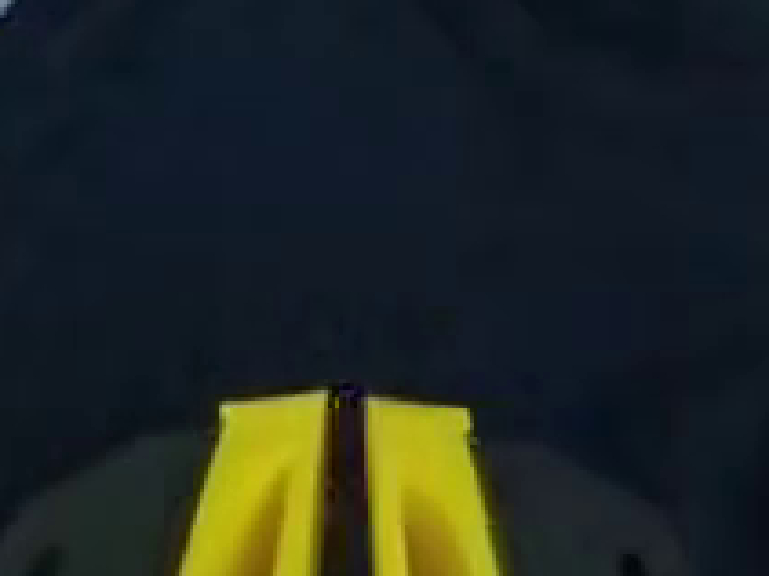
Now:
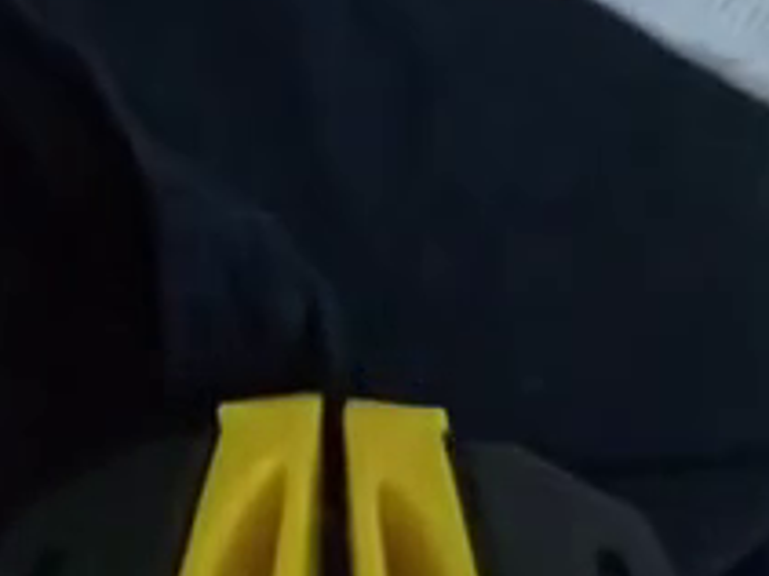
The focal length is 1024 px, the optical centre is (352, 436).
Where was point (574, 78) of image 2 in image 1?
[745, 452]
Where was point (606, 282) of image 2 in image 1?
out of view
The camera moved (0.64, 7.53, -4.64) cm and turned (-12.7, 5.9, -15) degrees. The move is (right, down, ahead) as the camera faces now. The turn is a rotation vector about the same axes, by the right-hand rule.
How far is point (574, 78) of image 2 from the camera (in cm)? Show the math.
Same point in image 1: (745, 452)
Lens distortion: too large to triangulate
Depth ≈ 27.8 cm
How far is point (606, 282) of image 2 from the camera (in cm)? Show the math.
Same point in image 1: out of view, so can't triangulate
Depth ≈ 27.0 cm
